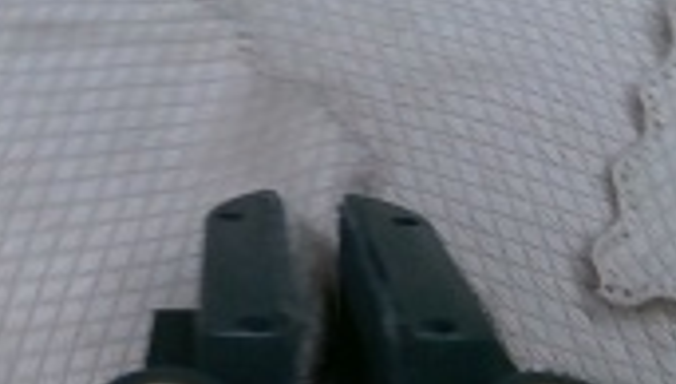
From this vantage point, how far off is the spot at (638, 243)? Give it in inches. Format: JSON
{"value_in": 4.0}
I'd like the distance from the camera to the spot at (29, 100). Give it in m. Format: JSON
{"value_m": 0.098}
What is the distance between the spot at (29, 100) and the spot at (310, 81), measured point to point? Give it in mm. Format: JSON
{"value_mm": 35}
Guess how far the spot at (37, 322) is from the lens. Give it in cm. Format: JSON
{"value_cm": 9.0}
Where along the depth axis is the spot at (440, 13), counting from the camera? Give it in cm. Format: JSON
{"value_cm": 11.9}
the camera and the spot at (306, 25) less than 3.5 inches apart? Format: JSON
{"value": false}
